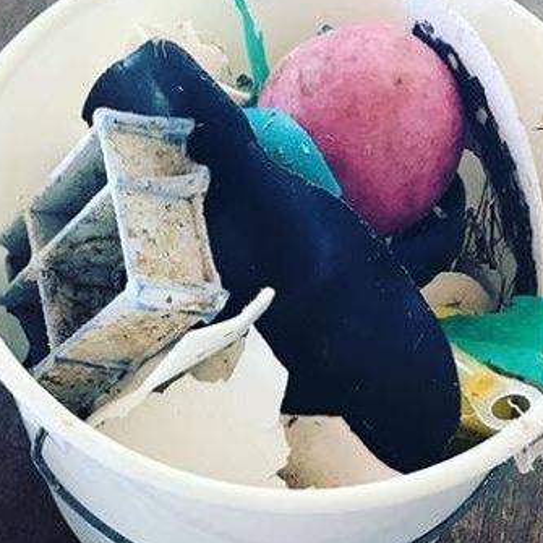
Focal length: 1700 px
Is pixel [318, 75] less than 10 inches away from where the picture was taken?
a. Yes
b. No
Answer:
b
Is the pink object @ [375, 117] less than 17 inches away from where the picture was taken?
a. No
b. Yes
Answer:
a
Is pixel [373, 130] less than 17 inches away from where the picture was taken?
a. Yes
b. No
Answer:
b
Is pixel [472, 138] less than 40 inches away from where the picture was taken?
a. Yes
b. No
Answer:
a
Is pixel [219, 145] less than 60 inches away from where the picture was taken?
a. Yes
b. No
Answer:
a
